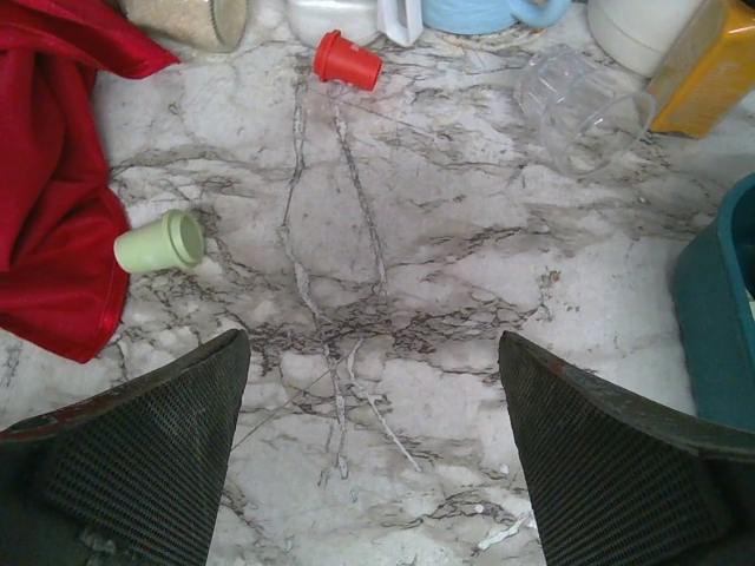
Which sits closer to the camera, the red capsule near (347, 59) or the red cloth, in this frame?
Options: the red capsule | the red cloth
-> the red cloth
What gripper opening do I need for the green capsule near (159, 241)? Answer in cm. Round it.
-> 3 cm
Estimate depth: the green capsule near (159, 241).
Options: 94 cm | 26 cm | 49 cm | 180 cm
-> 26 cm
What is the direct line distance between the red cloth near (47, 177) and the red capsule near (347, 59)?
Options: 9 cm | 20 cm | 44 cm | 4 cm
-> 20 cm
